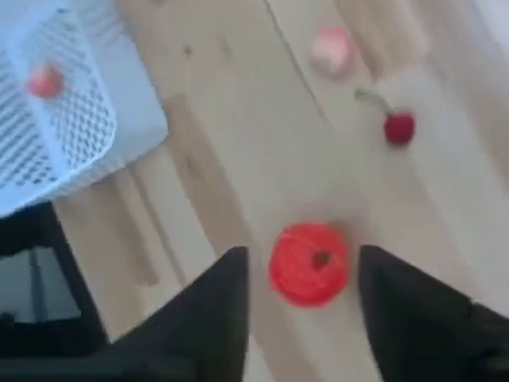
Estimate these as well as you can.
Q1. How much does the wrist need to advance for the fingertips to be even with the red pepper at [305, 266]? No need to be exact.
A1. About 0.17 m, forward only.

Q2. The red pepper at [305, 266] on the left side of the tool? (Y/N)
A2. N.

